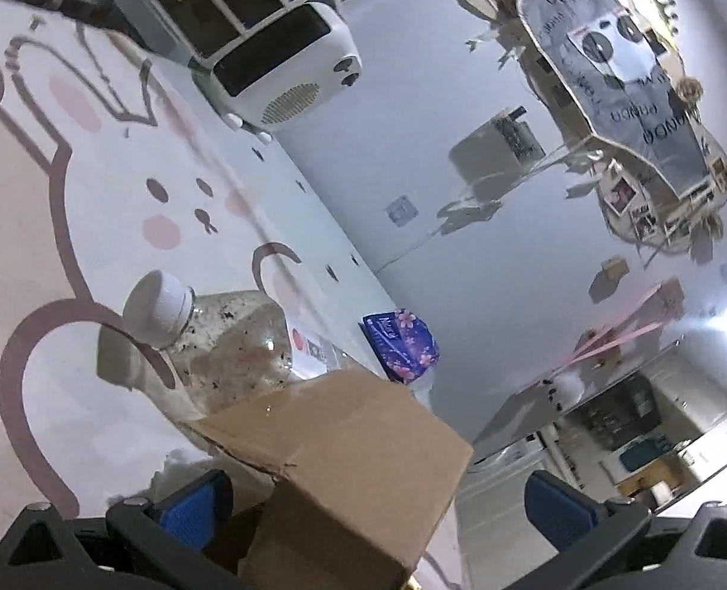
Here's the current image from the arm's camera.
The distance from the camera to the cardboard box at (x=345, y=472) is 13.5 cm.
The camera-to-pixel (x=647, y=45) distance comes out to 80.1 cm.
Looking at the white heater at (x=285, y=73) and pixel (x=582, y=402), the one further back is pixel (x=582, y=402).
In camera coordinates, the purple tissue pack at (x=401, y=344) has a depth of 60.4 cm.
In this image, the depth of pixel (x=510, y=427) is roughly 108.1 cm.
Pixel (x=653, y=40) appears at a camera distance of 79.4 cm.
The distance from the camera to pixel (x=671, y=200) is 89.8 cm.
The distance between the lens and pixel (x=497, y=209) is 95.3 cm.
